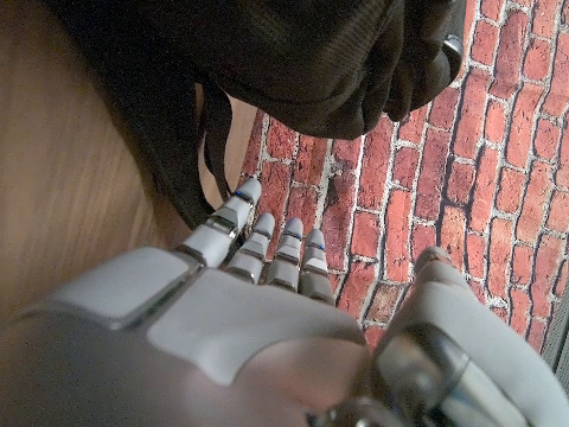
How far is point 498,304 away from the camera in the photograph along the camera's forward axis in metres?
0.542

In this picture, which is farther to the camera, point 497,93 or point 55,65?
point 497,93

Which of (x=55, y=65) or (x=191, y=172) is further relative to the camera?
(x=191, y=172)

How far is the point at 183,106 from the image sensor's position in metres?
0.190

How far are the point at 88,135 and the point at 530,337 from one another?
0.852 m

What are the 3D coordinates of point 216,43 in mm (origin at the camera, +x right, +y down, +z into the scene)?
(-22, -53, 95)

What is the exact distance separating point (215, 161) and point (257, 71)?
0.149 metres

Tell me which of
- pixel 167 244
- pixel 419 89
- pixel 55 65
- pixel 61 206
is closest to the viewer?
pixel 55 65

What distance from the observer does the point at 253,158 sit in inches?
21.42

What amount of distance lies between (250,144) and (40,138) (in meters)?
0.437

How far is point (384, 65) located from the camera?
14.0 cm

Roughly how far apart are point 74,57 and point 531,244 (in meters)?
0.816

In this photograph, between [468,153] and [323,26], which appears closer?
[323,26]

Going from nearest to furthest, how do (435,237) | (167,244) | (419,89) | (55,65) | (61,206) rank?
(55,65)
(61,206)
(419,89)
(167,244)
(435,237)

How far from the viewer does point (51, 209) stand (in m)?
0.133

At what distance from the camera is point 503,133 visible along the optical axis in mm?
553

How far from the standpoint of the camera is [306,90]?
11.0 centimetres

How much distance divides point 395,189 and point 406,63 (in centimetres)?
42.5

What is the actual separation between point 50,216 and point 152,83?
0.080 m

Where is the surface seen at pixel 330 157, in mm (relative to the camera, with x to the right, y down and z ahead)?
(96, -105, 531)

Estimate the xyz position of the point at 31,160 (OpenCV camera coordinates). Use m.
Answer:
(-0.098, -0.019, 0.118)

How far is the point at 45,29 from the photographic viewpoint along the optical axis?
110 millimetres

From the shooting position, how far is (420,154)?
1.808 ft
